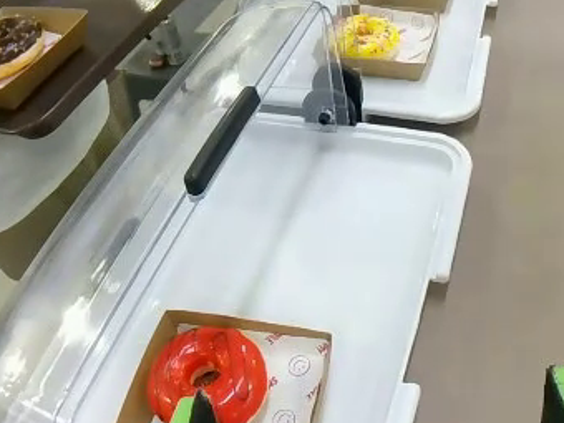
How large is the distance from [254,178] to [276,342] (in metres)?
0.20

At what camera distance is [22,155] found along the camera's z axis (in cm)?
72.1

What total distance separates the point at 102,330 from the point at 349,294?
0.822 ft

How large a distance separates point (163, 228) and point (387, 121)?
0.38 metres

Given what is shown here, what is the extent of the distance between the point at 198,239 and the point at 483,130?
0.33 meters

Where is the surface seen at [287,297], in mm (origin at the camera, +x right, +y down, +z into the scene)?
(5, 73, 509)

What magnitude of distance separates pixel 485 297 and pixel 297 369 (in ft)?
0.56

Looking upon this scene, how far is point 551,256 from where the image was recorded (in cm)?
50.7

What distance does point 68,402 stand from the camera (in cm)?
28.8

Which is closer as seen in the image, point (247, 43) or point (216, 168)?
point (216, 168)

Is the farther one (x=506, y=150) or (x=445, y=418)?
(x=506, y=150)

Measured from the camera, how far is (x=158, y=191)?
364 mm

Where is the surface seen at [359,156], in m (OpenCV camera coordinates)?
(0.079, -0.056, 0.612)

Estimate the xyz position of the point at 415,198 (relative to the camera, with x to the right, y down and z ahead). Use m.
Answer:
(0.128, -0.013, 0.568)

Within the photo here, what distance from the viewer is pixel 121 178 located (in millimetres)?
387

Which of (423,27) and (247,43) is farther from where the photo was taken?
(423,27)

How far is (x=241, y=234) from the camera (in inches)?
22.15

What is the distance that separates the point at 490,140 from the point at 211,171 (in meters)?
0.38

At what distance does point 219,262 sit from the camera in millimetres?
544

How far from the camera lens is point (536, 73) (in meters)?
0.69

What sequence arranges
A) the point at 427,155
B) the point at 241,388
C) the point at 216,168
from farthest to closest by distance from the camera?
the point at 427,155 → the point at 241,388 → the point at 216,168

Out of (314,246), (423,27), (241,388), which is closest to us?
(241,388)

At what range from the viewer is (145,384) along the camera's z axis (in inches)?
17.71
